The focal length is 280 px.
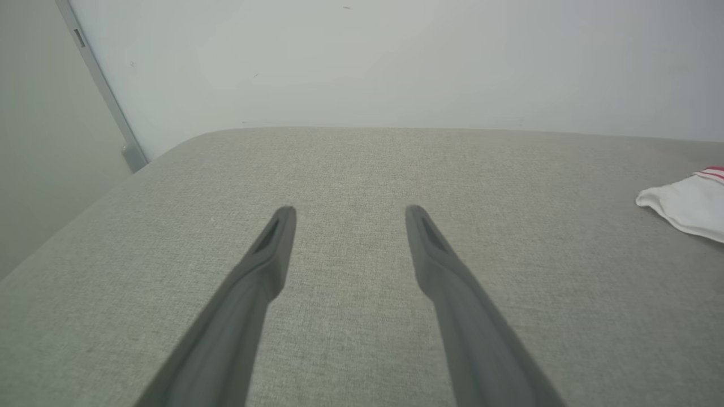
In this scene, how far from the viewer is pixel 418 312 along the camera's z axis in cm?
18.0

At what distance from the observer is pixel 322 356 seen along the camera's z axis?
0.165 meters

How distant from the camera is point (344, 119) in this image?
641mm

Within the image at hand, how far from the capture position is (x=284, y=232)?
0.294 ft

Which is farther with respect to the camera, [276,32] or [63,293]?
[276,32]

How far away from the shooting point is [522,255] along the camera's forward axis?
8.25 inches

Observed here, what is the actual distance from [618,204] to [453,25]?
418 mm

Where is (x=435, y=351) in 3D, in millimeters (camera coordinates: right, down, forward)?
(46, 93, 163)

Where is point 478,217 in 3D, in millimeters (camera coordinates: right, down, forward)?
(107, 19, 244)

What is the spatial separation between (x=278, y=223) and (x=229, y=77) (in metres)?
0.650

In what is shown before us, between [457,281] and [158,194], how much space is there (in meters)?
0.355

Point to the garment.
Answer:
(688, 207)

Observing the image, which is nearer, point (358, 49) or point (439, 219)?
point (439, 219)

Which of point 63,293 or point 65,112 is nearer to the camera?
point 63,293

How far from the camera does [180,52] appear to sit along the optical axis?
23.53 inches

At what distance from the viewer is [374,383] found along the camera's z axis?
0.502 feet

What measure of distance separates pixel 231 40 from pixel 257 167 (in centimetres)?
39.6

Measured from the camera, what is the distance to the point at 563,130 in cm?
58.7
